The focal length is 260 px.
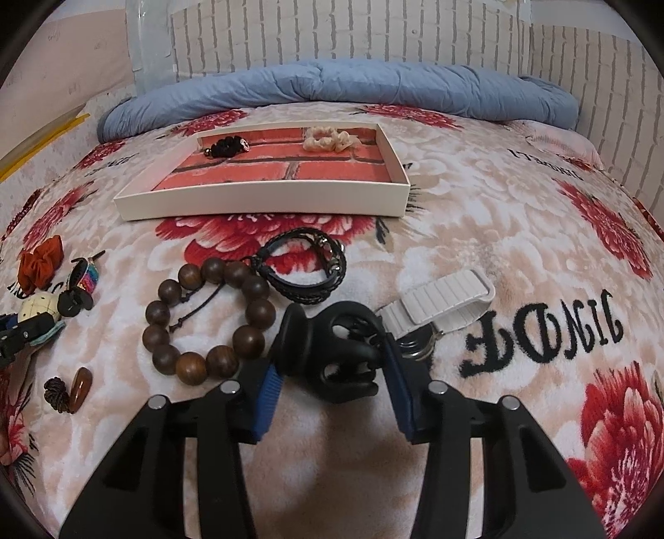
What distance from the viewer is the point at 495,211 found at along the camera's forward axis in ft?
0.773

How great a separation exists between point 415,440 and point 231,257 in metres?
0.180

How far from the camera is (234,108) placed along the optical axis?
2.224ft

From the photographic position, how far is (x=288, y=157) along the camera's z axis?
32.8cm

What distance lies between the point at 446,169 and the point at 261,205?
0.247 m

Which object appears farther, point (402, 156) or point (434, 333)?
point (402, 156)

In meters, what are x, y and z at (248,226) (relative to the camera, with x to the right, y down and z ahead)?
(-0.078, -0.042, 0.225)

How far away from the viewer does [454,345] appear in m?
0.140

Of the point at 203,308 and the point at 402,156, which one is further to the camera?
the point at 402,156

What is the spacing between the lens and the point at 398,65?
64.3 cm

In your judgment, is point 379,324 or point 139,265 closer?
point 379,324

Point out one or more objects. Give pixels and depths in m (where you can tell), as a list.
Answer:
- thick plush blanket [477,215]: 0.231 m
- shallow white tray [265,199]: 0.222 m
- wall [352,33]
- rolled blue quilt [333,82]: 0.624 m
- wooden bead bracelet [206,315]

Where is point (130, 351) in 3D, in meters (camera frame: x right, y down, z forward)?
(-0.139, 0.055, 0.129)

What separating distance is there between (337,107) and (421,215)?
0.556 m

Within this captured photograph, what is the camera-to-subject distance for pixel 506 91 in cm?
53.3

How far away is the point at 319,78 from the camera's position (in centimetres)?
62.5

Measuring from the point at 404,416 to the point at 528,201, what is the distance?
1.104 feet

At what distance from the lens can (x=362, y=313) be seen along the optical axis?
111 mm
